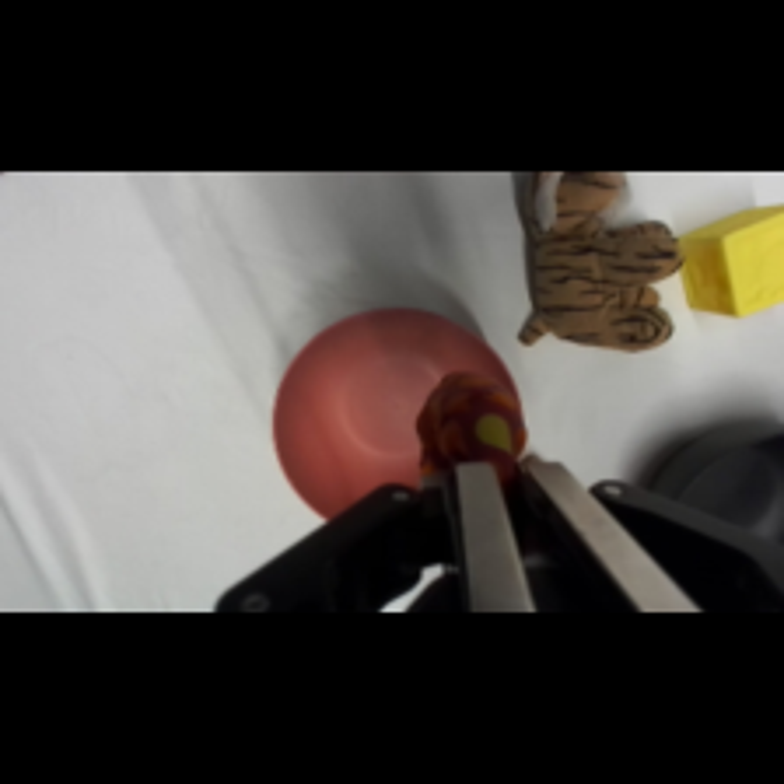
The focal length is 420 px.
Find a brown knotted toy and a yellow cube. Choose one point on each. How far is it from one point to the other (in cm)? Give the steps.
Brown knotted toy: at (589, 281), depth ≈ 26.8 cm
Yellow cube: at (733, 264), depth ≈ 26.9 cm
Difference in the image plane ≈ 9.3 cm
Depth difference = 26.9 − 26.8 = 0.1 cm
Straight-line distance = √(difference in the image plane² + depth difference²) = √(9.3² + 0.1²) = 9.3 cm
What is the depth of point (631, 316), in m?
0.260
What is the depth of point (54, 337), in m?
0.336
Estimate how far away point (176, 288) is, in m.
0.325
